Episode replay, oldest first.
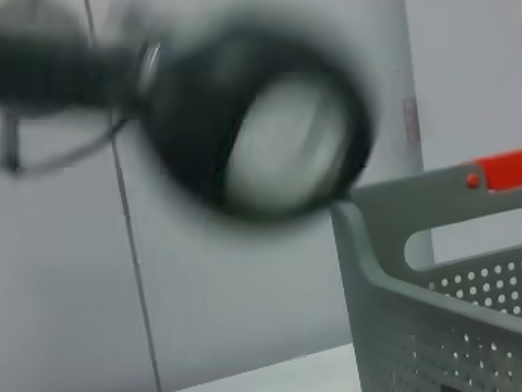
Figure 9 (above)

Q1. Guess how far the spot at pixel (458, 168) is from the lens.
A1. The camera is 24.1 inches from the spot at pixel (458, 168).

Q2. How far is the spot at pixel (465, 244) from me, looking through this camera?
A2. 36.1 inches from the camera.

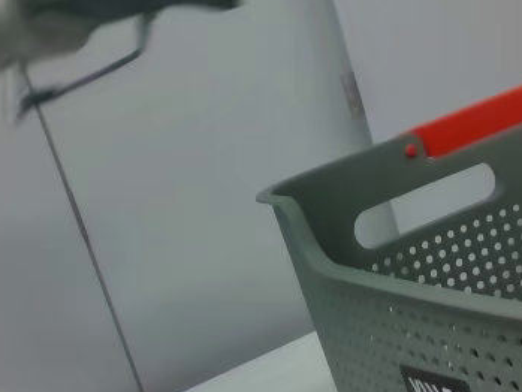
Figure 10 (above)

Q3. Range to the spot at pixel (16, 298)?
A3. It's roughly 32.9 inches from the lens.

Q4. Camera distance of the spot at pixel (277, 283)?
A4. The spot at pixel (277, 283) sits about 36.7 inches away.

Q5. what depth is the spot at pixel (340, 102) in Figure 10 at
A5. That's 37.0 inches.

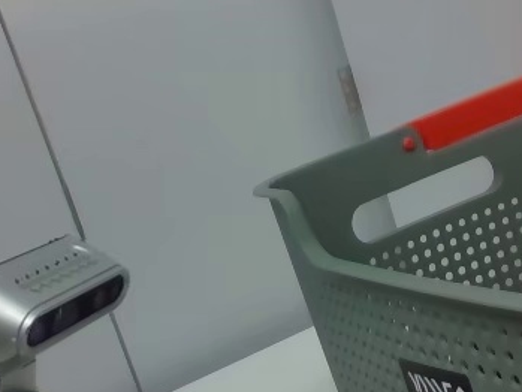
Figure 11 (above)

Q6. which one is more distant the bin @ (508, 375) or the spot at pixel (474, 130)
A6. Probably the spot at pixel (474, 130).

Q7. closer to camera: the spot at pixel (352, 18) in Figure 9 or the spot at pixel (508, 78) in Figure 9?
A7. That's the spot at pixel (508, 78) in Figure 9.

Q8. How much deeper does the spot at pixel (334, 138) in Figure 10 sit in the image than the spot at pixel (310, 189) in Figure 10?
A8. Just about 14.4 inches.

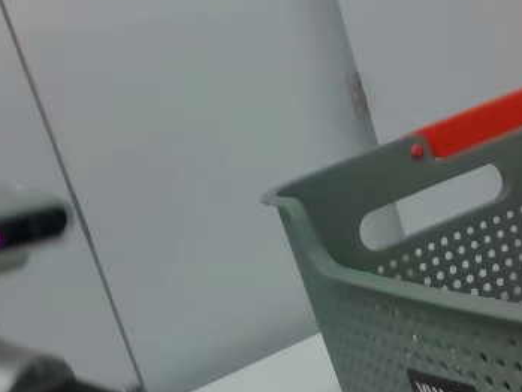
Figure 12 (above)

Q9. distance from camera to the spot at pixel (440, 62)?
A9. Roughly 31.4 inches.

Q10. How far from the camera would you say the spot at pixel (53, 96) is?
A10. Estimated at 32.6 inches.

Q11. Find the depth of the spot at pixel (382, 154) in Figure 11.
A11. 23.6 inches, roughly.

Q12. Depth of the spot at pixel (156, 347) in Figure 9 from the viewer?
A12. That's 35.2 inches.

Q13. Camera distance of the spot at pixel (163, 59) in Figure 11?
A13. Looks like 34.1 inches.

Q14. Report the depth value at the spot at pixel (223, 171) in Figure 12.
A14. That's 35.3 inches.

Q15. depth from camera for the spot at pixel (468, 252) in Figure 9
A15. Roughly 36.2 inches.

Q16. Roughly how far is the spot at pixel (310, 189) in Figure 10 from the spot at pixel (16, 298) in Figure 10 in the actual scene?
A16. It comes to 15.0 inches.

